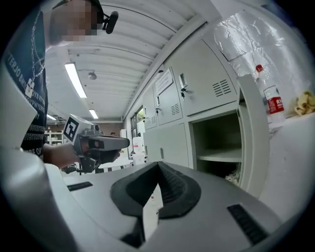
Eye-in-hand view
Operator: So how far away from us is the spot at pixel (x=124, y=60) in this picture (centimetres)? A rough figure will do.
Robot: roughly 120 cm
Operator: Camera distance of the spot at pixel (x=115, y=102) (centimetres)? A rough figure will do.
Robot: roughly 286 cm
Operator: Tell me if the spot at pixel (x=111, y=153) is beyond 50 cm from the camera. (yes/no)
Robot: no
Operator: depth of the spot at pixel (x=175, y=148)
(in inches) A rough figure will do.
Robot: roughly 19 in
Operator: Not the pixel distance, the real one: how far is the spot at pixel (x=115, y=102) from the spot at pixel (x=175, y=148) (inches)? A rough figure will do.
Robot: roughly 130 in
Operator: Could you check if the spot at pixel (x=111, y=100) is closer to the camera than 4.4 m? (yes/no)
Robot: yes
